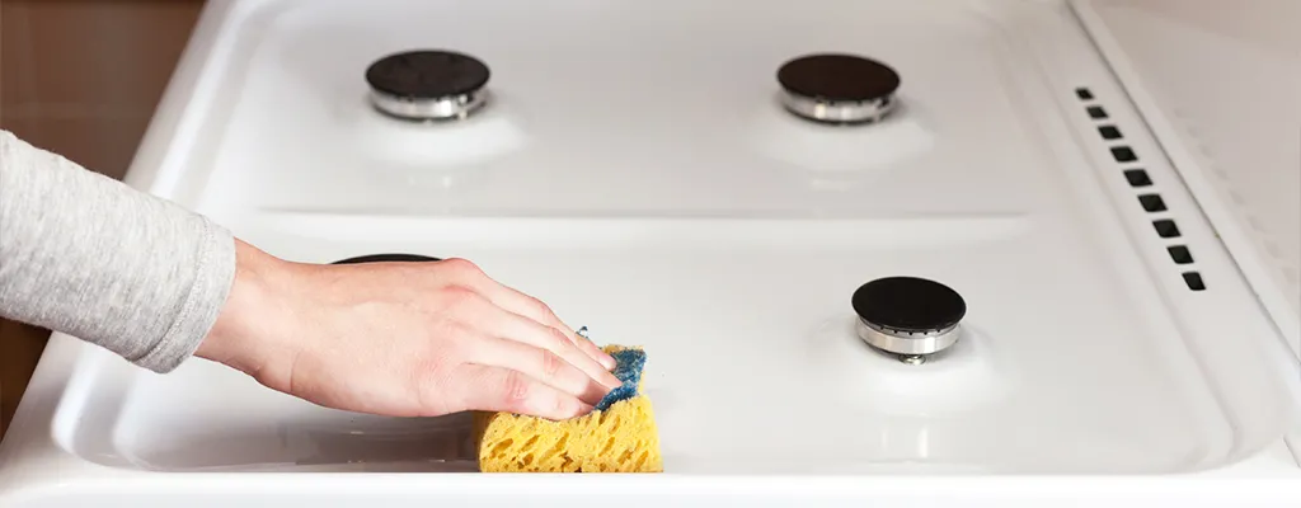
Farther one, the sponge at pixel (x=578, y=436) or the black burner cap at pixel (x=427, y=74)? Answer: The black burner cap.
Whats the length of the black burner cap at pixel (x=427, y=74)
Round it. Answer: 0.07 m.
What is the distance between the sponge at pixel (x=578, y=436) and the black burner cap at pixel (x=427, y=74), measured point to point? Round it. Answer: 0.45 m.
